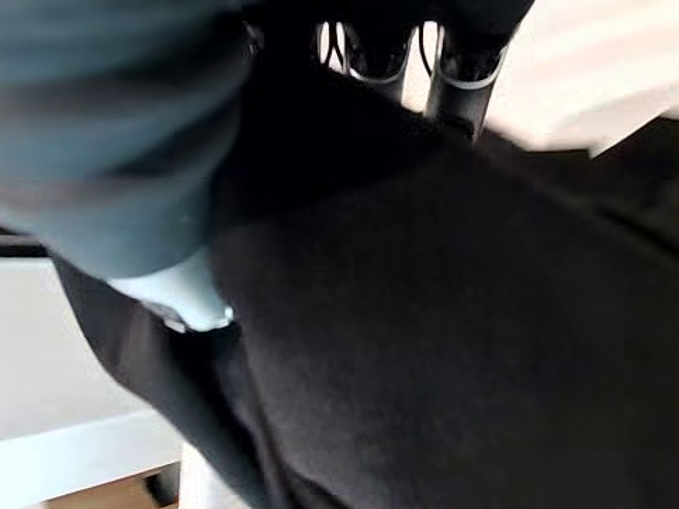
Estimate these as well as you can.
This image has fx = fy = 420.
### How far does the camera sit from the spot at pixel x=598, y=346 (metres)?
about 0.08 metres

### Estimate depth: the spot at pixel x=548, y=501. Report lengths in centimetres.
about 7 centimetres

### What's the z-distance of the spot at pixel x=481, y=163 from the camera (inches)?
about 3 inches

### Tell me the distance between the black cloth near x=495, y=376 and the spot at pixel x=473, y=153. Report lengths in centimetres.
about 4 centimetres

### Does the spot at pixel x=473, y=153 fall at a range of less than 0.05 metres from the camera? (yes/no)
no

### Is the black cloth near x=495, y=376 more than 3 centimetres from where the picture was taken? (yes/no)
yes

